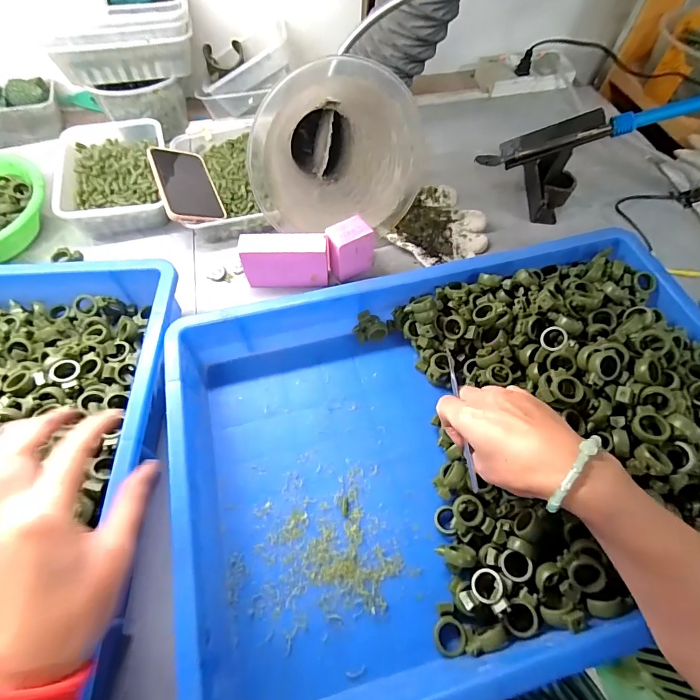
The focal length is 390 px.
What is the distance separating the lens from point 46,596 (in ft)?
0.687

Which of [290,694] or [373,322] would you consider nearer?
[290,694]

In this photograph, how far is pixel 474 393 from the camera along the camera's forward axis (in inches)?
14.11

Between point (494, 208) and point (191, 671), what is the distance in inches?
27.10

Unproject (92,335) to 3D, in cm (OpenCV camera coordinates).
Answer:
(-29.4, -1.6, 45.0)

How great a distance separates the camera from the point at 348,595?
356 mm

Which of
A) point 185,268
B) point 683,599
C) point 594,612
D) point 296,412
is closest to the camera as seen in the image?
point 683,599

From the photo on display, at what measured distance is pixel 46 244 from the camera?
1.889ft

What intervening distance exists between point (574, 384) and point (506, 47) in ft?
2.663

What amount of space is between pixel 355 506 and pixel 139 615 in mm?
218

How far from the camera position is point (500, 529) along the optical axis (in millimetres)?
354

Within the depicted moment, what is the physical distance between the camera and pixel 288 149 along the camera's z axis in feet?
1.776

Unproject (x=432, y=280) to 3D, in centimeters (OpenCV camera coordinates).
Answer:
(9.6, -8.2, 46.2)

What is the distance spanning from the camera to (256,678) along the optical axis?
320mm

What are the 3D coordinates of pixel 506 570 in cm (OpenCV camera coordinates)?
(13.6, 19.1, 34.1)

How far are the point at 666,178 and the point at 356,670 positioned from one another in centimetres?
83.6

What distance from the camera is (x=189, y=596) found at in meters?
0.295

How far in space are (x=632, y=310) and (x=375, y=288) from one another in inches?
10.81

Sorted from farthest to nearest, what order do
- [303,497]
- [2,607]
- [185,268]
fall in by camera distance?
[185,268], [303,497], [2,607]

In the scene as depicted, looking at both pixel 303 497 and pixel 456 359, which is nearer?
pixel 303 497

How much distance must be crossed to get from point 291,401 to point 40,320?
0.308m

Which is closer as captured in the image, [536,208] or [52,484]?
[52,484]

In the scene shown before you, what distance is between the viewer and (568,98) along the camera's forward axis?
769 millimetres
